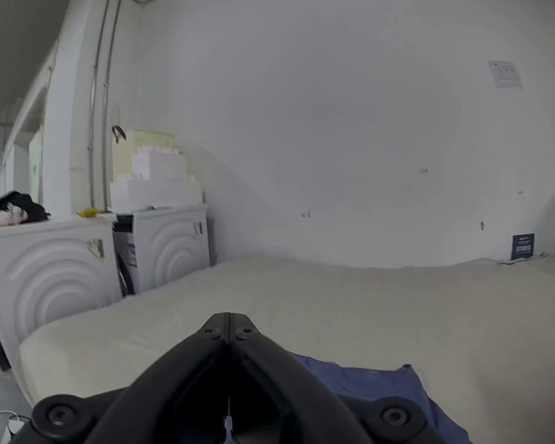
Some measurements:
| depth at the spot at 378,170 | 117.0 centimeters |
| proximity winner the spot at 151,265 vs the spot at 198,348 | the spot at 198,348 |
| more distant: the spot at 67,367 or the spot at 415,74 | the spot at 415,74 |
